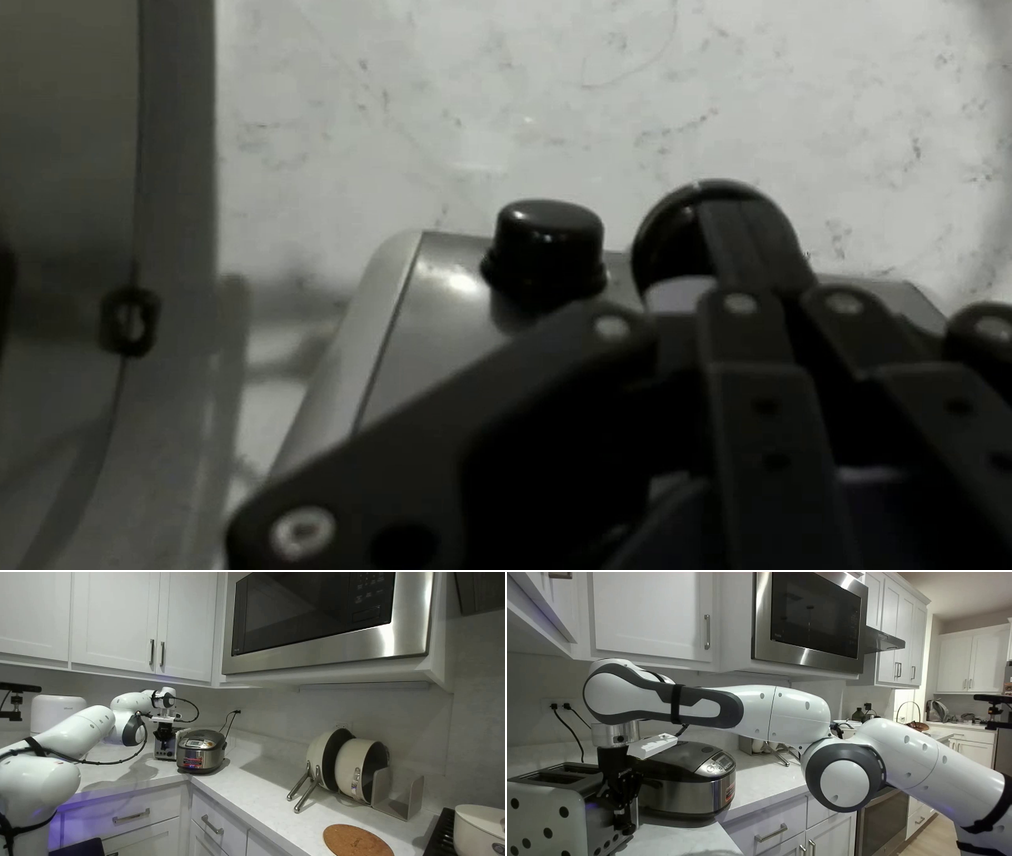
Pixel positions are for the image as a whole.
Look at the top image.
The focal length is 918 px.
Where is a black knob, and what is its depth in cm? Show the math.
Position in the image: (551, 245)
Endpoints: (483, 261), (601, 256)
Size in pixels = sqrt((601 - 483)^2 + (261 - 256)^2) = 118 px
Real size: about 2.7 cm
Depth = focal length * real size / size in pixels = 918 * 2.7 / 118 = 21.0 cm
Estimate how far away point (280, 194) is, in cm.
25.9
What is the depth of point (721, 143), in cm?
25.8
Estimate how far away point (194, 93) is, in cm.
25.1
